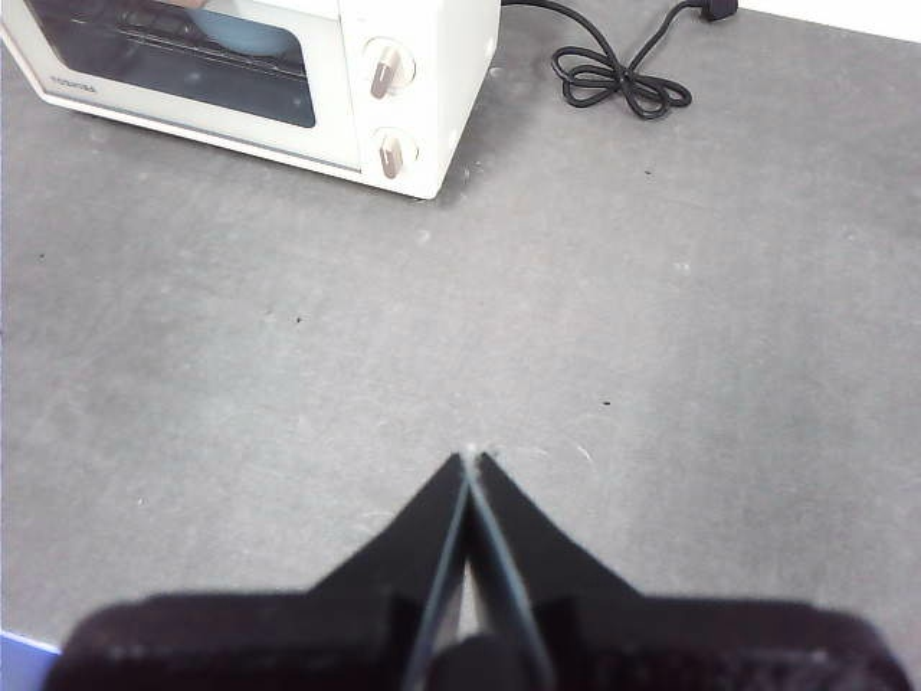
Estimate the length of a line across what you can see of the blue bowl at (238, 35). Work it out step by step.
True span ≈ 7.2 cm
Opposite edges: (196, 25), (292, 48)
Apparent span = √((292 − 196)² + (48 − 25)²) = 99 px
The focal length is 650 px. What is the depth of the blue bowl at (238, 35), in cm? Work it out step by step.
Depth = focal length × true span ÷ apparent span = 650 × 7.2 ÷ 99 = 47.3 cm
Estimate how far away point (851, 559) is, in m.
0.445
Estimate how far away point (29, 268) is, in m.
0.514
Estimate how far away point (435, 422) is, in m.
0.476
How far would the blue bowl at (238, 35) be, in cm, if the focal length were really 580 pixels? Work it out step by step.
Depth = focal length × true span ÷ apparent span = 580 × 7.2 ÷ 99 = 42.2 cm
